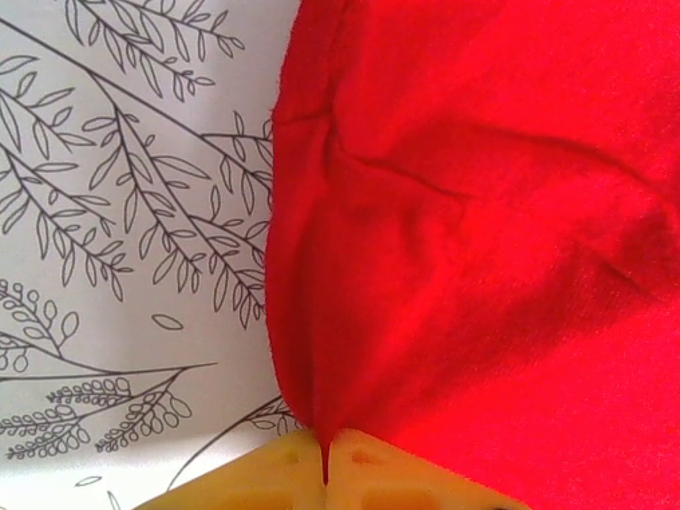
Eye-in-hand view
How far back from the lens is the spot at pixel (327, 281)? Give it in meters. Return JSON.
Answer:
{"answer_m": 0.097}
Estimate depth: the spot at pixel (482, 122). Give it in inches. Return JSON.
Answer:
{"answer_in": 3.8}
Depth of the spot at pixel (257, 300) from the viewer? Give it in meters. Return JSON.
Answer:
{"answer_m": 0.098}
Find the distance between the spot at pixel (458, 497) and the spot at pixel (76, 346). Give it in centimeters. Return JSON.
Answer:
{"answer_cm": 7.0}
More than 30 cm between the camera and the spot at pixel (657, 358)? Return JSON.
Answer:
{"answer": false}
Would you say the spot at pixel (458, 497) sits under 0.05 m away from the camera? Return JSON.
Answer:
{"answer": false}
